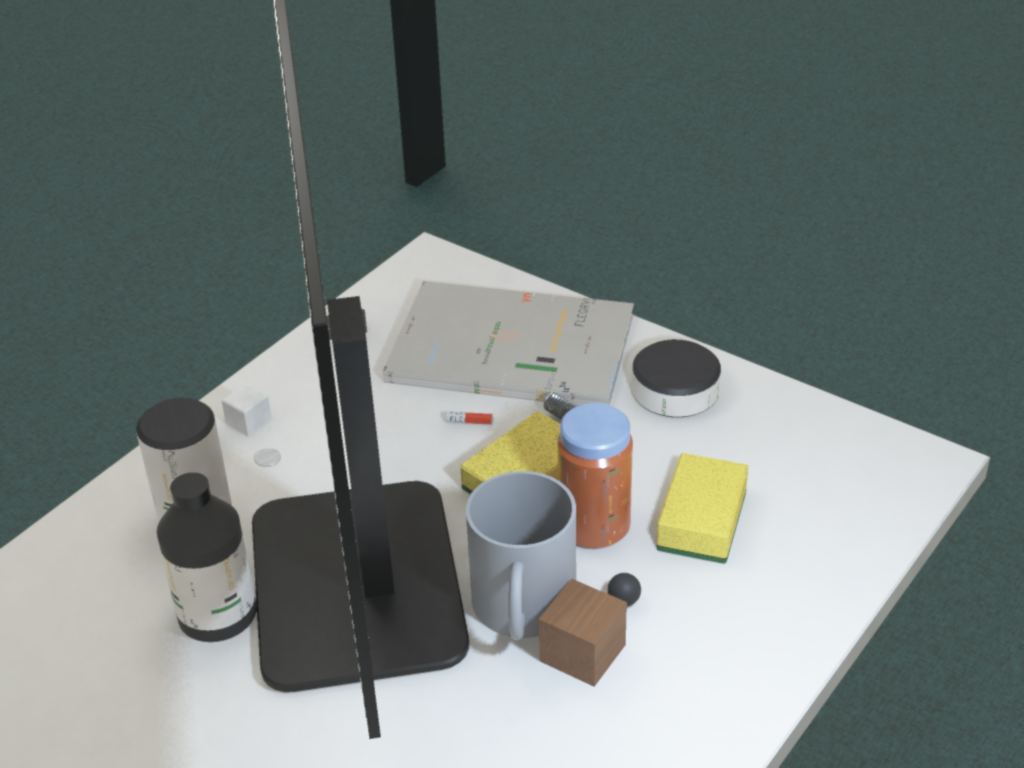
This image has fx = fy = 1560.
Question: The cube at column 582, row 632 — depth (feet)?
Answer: Depth: 4.0 feet.

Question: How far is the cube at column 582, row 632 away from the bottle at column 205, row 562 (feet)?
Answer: Straight line: 1.0 feet.

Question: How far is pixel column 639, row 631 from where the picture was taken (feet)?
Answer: 4.2 feet.

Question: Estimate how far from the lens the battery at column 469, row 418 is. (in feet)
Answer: Maybe 4.9 feet.

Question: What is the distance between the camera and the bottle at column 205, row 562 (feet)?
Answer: It's about 4.0 feet away.

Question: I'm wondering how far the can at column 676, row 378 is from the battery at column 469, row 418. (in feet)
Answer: Somewhere around 0.7 feet.

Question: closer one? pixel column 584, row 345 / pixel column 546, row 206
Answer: I'd say pixel column 584, row 345.

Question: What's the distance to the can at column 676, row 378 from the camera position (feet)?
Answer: 4.8 feet or so.

